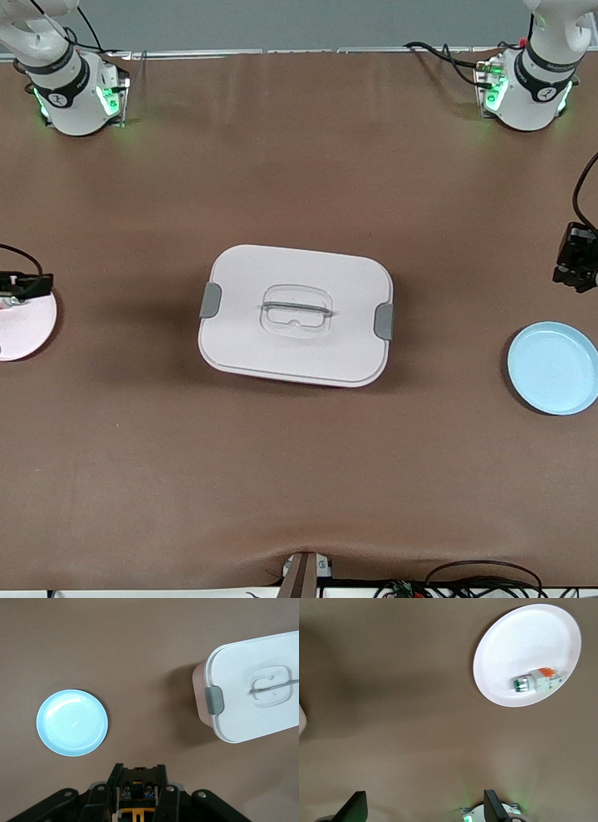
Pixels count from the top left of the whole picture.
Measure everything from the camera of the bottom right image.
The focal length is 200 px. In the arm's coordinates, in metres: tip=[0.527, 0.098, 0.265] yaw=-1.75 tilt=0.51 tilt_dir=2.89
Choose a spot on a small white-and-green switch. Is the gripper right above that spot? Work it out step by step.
Small white-and-green switch: at (535, 680)
Going straight down, the gripper lands at: (436, 671)
Offset right in the image ≈ 0.182 m
Offset up in the image ≈ -0.007 m
Image right, in the arm's axes = (cos(yaw), sin(yaw)) = (cos(-1.75), sin(-1.75)) = (-0.178, -0.984)
Image up, in the arm's axes = (-sin(yaw), cos(yaw)) = (0.984, -0.178)
Move = offset right × image right + offset up × image up = 0.182 × (-0.178, -0.984) + (-0.007) × (0.984, -0.178) = (-0.039, -0.178) m
New position = tip + move = (0.527, 0.098) + (-0.039, -0.178) = (0.488, -0.080) m
Length of the move = √((-0.039)² + (-0.178)²) = 0.182 m
Lined up (within 0.02 m)? 0.182 ≥ 0.02, so no
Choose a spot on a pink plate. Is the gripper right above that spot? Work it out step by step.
Pink plate: at (514, 644)
Going straight down, the gripper lands at: (436, 671)
Offset right in the image ≈ 0.138 m
Offset up in the image ≈ 0.051 m
Image right, in the arm's axes = (cos(yaw), sin(yaw)) = (cos(-1.75), sin(-1.75)) = (-0.178, -0.984)
Image up, in the arm's axes = (-sin(yaw), cos(yaw)) = (0.984, -0.178)
Move = offset right × image right + offset up × image up = 0.138 × (-0.178, -0.984) + 0.051 × (0.984, -0.178) = (0.026, -0.145) m
New position = tip + move = (0.527, 0.098) + (0.026, -0.145) = (0.553, -0.047) m
Length of the move = √(0.026² + (-0.145)²) = 0.147 m
Lined up (within 0.02 m)? 0.147 ≥ 0.02, so no
